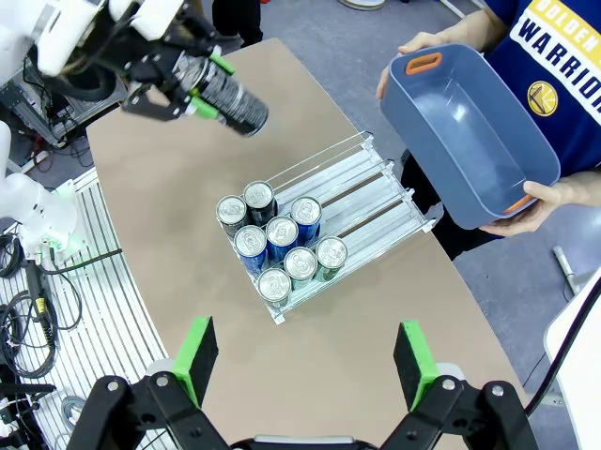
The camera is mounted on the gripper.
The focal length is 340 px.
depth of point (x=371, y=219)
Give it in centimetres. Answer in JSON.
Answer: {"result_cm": 69.1}
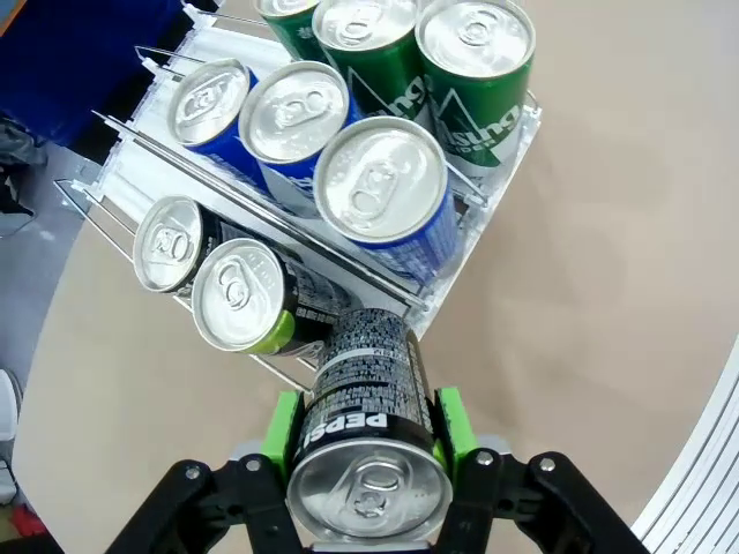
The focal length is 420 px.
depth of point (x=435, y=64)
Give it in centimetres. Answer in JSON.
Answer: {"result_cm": 15.5}
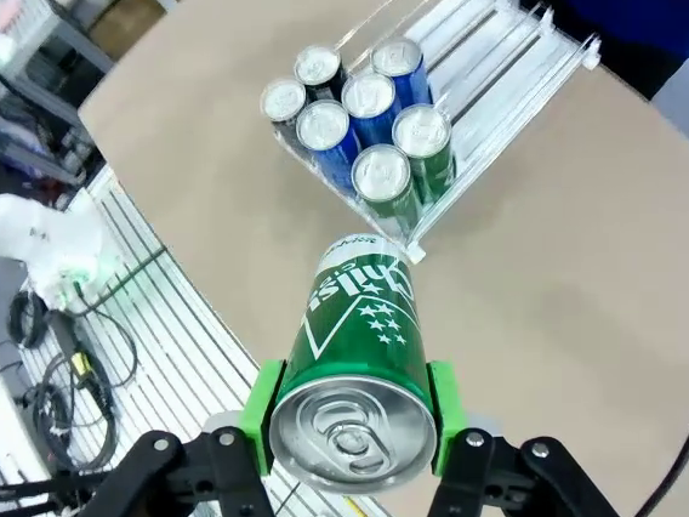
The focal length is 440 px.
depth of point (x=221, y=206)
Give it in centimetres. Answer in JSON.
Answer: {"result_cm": 57.8}
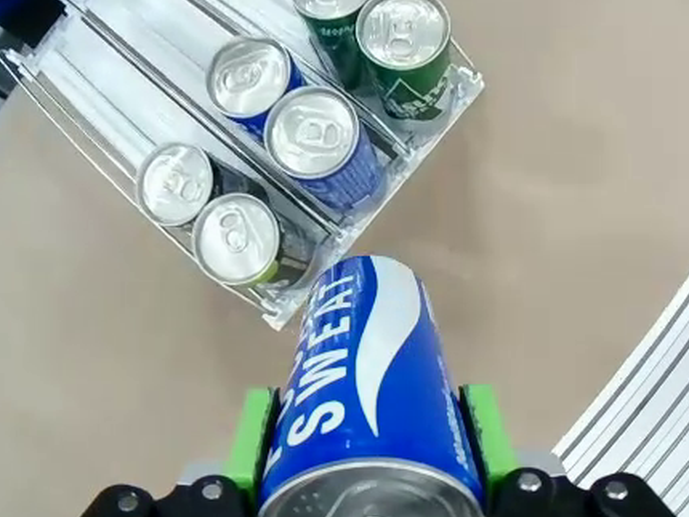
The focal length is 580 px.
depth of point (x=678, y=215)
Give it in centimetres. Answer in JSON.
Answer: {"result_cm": 39.5}
